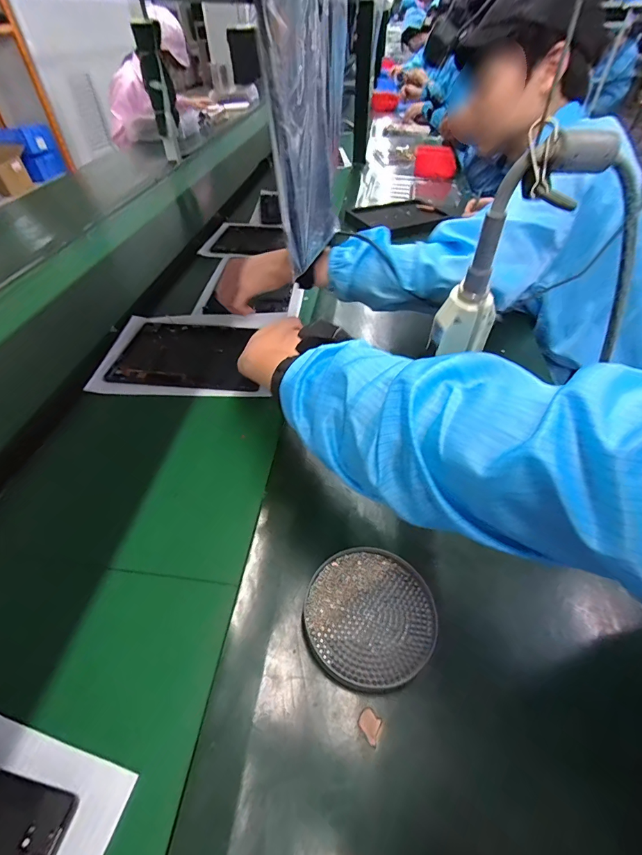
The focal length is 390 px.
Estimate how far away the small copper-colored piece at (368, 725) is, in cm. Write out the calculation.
Opposite edges: (361, 712), (379, 740)
Physical span ≈ 2.6 cm
Apparent span = √((379 − 361)² + (740 − 712)²) = 33 px
Distance = focal length × physical span / apparent span = 390 × 2.6 / 33 = 30.7 cm
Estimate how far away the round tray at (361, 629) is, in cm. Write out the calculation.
Opposite edges: (369, 548), (369, 694)
Physical span ≈ 13.1 cm
Apparent span = 694 − 548 = 146 px
Distance = focal length × physical span / apparent span = 390 × 13.1 / 146 = 35.0 cm
